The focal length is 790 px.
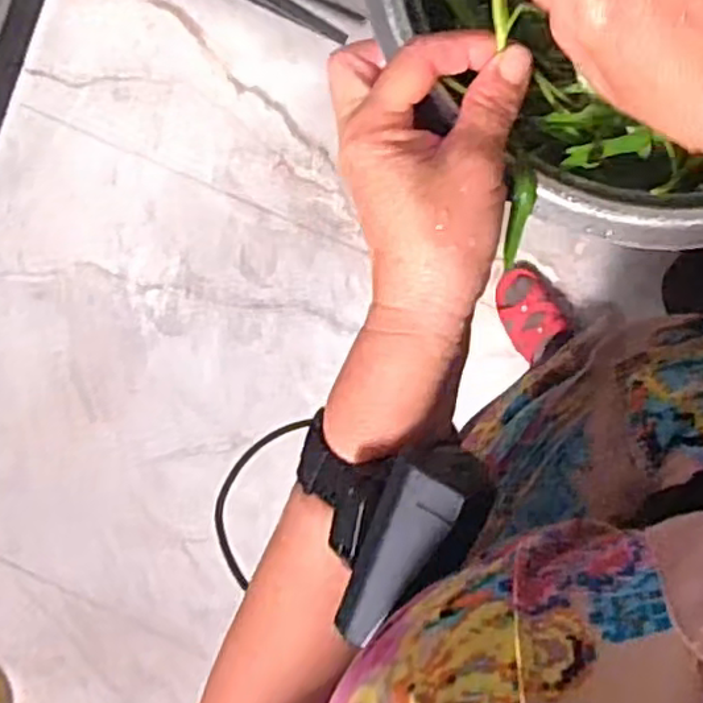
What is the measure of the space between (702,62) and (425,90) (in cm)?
11.3

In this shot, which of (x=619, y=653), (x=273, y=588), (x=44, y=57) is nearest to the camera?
(x=619, y=653)

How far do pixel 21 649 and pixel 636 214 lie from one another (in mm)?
1576

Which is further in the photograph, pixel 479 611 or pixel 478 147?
pixel 478 147

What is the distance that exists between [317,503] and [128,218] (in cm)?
113.4

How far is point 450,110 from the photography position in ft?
1.005

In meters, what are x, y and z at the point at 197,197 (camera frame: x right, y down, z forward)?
(-0.238, -0.254, 1.297)

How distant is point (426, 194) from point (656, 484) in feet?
0.475

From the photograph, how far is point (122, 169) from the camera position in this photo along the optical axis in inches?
52.82

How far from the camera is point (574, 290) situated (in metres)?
1.211

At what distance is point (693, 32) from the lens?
207mm

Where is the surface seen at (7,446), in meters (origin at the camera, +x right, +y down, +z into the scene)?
(-0.553, 0.138, 1.481)

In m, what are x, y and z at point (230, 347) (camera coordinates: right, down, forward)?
(-0.188, -0.018, 1.364)

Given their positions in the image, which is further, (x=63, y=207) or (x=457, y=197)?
(x=63, y=207)

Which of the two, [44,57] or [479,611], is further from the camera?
[44,57]

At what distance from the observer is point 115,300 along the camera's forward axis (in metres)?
1.407

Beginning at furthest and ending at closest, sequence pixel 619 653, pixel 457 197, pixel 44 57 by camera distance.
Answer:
1. pixel 44 57
2. pixel 457 197
3. pixel 619 653

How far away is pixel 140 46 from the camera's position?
1358 mm

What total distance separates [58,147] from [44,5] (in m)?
0.229

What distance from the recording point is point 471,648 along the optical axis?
22.8 centimetres

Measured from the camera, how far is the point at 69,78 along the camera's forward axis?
1.363 meters

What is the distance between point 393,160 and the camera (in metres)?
0.284

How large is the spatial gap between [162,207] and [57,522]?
1.873 feet
